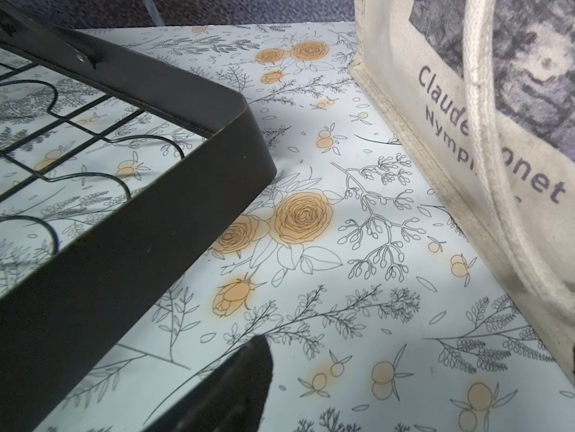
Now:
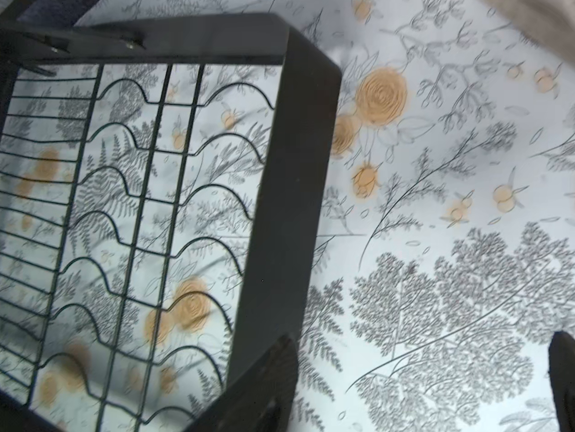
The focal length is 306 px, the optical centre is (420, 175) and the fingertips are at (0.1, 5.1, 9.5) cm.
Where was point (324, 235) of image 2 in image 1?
[132, 349]
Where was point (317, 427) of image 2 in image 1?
out of view
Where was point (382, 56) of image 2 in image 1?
[323, 183]
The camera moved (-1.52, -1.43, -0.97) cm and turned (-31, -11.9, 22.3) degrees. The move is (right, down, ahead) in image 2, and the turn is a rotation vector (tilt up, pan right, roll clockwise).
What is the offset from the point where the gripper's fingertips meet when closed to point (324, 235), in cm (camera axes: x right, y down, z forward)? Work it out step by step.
Same point in image 1: (132, 349)
Lens distortion: small, but non-square pixels can throw off triangulation
Depth ≈ 21.6 cm
Right of the camera ≈ -6.8 cm
Down from the camera ≈ 3.9 cm
Offset = (right, down, depth) - fingertips = (-6.8, 3.9, 21.6) - (0.1, 5.1, 9.5) = (-6.9, -1.2, 12.1) cm
Between the fingers? no
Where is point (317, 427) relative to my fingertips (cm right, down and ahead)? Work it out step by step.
Same point in image 1: out of view, so can't triangulate
Depth ≈ 20.1 cm
Right of the camera ≈ -6.8 cm
Down from the camera ≈ 15.4 cm
Offset = (right, down, depth) - fingertips = (-6.8, 15.4, 20.1) - (0.1, 5.1, 9.5) = (-6.9, 10.3, 10.6) cm
Between the fingers? no
